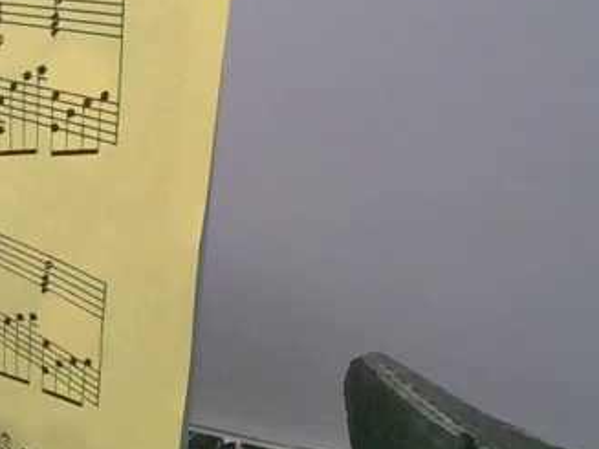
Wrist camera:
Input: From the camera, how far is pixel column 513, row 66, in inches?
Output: Roughly 22.6 inches from the viewpoint.
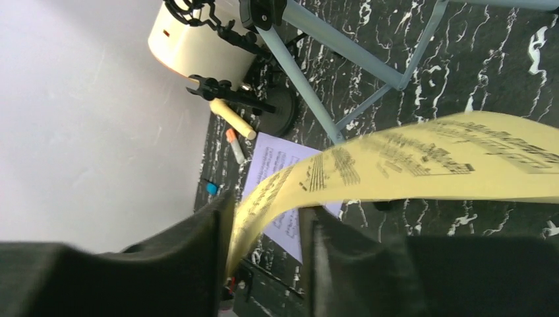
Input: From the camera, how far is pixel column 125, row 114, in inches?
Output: Roughly 31.9 inches from the viewpoint.
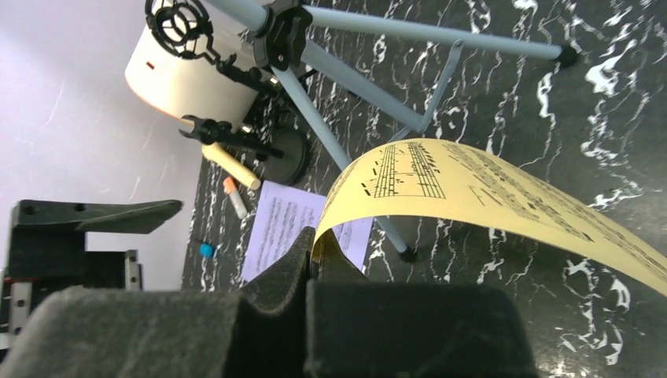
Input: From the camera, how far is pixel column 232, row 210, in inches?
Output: Roughly 30.9 inches from the viewpoint.
